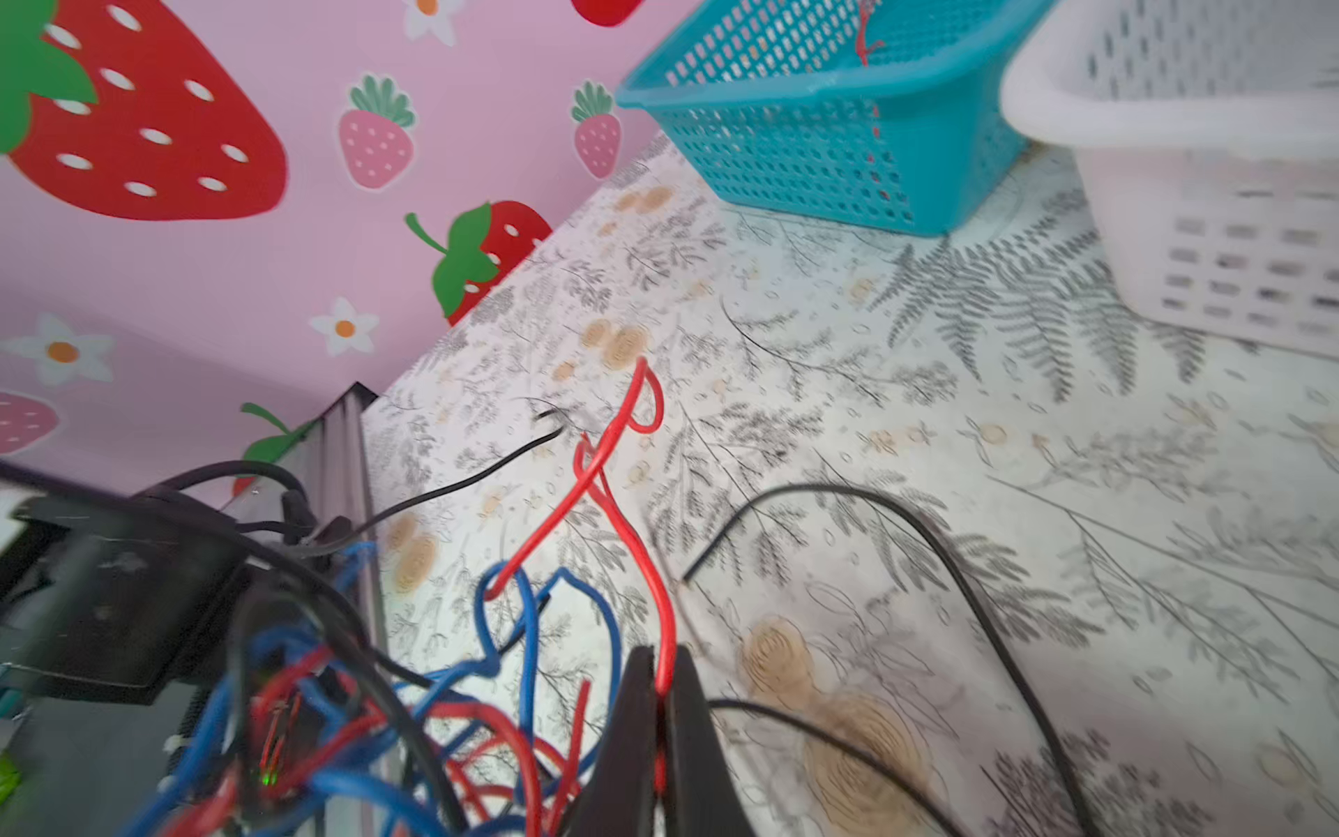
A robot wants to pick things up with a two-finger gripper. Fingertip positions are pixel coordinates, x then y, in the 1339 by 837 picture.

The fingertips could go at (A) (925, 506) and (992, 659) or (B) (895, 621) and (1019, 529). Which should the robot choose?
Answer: B

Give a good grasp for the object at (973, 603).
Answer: [[895, 598], [1016, 547]]

